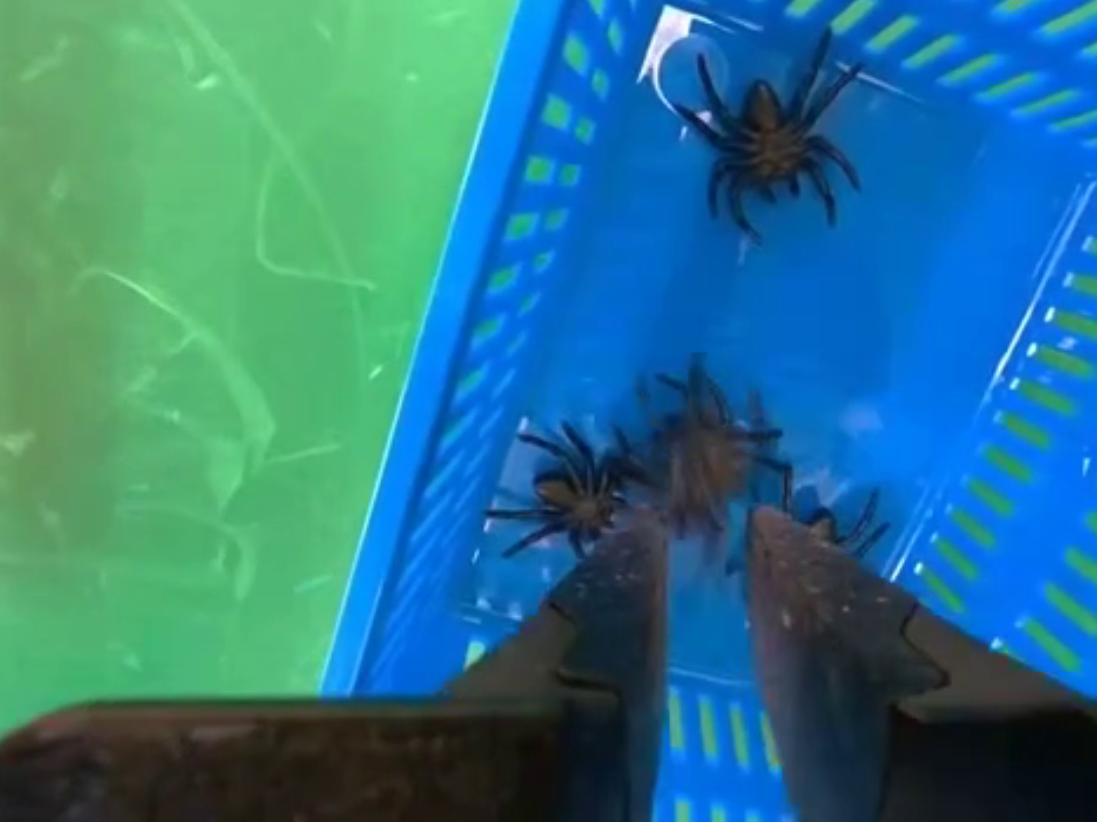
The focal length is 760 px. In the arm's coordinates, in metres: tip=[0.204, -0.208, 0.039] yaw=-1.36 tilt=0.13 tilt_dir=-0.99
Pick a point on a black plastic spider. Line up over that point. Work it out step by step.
Black plastic spider: at (698, 447)
Spot straight below the gripper: (667, 447)
Error right in the image ≈ 0.006 m
Error up in the image ≈ 0.000 m
Image right, in the arm's axes = (cos(yaw), sin(yaw)) = (cos(-1.36), sin(-1.36)) = (0.209, -0.978)
Image up, in the arm's axes = (-sin(yaw), cos(yaw)) = (0.978, 0.209)
Move = error right × image right + error up × image up = 0.006 × (0.209, -0.978) + 0.000 × (0.978, 0.209) = (0.001, -0.006) m
Goal = tip + move = (0.204, -0.208) + (0.001, -0.006) = (0.205, -0.214) m
Length of the move = √(0.001² + (-0.006)²) = 0.006 m
Already lined up (within 0.02 m)? 0.006 < 0.02, so yes
